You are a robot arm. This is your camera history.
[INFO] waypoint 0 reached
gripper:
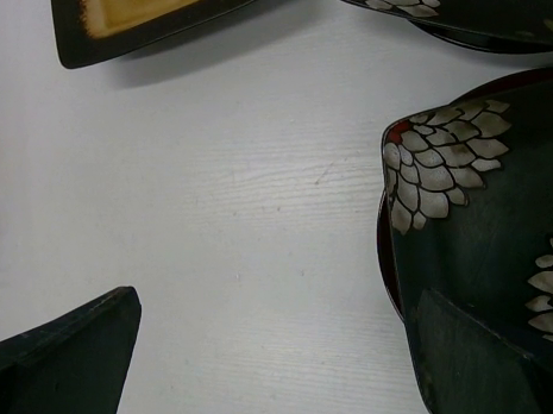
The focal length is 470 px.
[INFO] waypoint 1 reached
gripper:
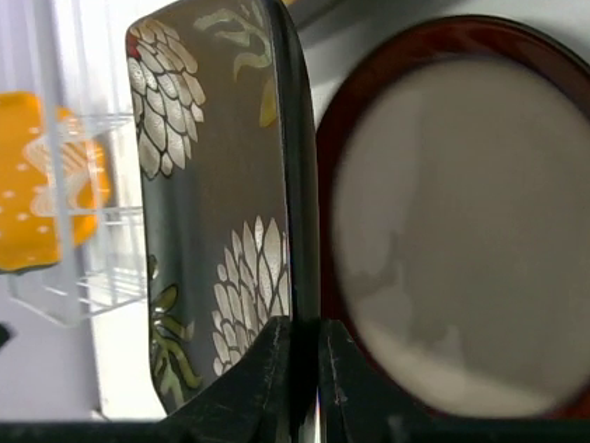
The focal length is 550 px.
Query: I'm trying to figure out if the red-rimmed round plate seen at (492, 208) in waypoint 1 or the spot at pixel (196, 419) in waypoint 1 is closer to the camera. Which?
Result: spot at pixel (196, 419) in waypoint 1
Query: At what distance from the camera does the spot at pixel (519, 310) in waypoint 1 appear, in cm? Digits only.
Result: 24.2
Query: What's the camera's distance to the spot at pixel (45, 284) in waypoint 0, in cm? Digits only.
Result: 43.6
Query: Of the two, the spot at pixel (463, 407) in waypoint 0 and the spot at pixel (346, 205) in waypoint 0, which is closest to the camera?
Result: spot at pixel (463, 407) in waypoint 0
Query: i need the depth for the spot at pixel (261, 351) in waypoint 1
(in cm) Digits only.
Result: 11.1
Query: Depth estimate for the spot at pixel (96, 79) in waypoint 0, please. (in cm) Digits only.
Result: 42.0
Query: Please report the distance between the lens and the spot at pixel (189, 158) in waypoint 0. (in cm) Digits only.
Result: 38.5
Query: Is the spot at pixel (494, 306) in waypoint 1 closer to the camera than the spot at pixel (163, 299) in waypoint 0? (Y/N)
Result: Y
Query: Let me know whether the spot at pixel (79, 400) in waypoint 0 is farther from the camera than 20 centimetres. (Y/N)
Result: N
